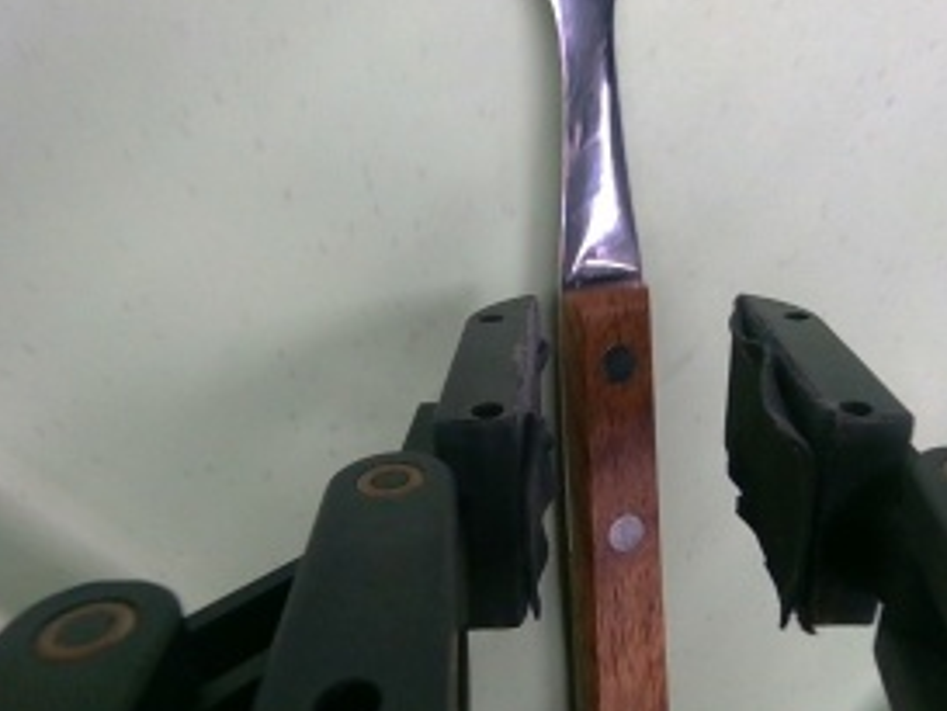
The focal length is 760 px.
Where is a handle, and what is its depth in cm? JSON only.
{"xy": [615, 504], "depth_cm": 10.3}
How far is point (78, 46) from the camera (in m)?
0.086
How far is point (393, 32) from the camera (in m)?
0.098
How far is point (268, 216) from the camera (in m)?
0.097
